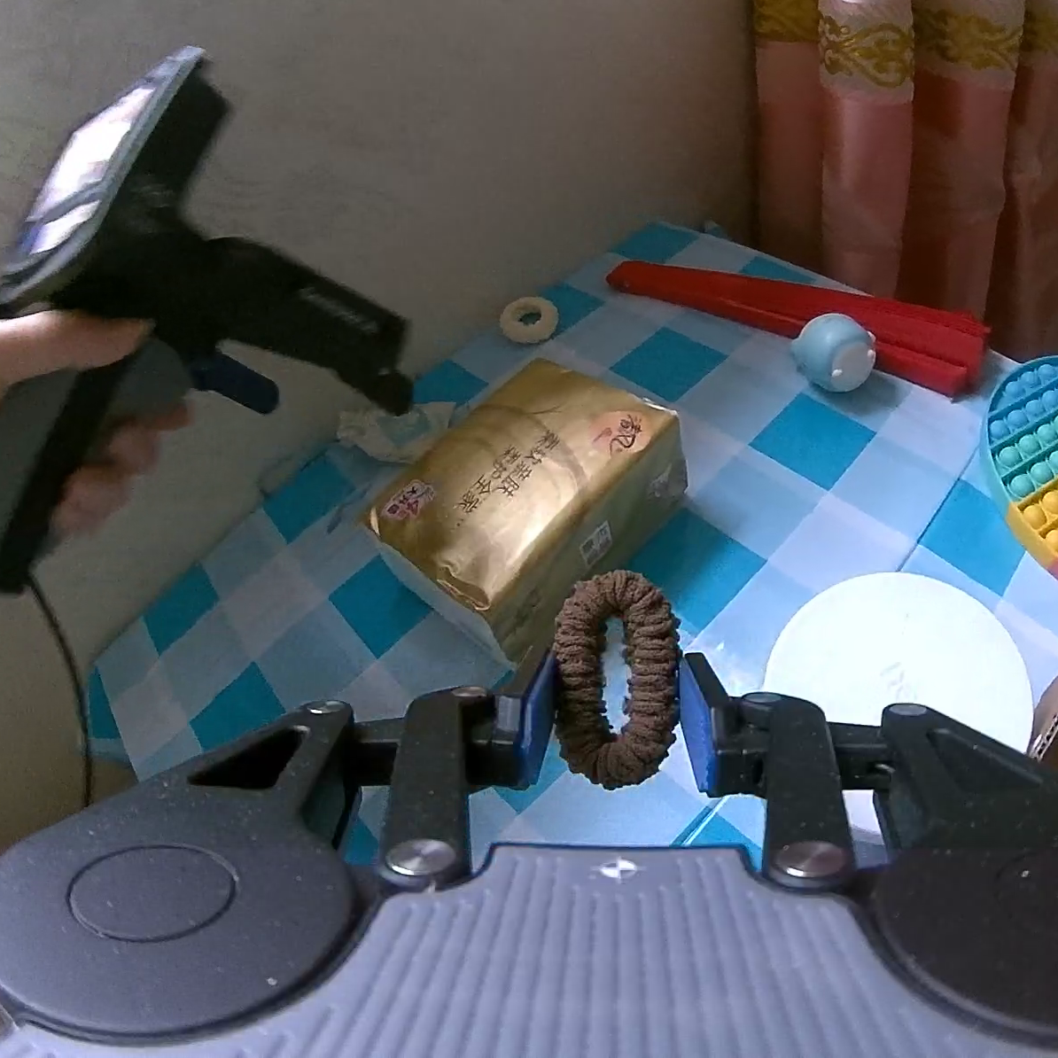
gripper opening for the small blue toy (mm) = 47
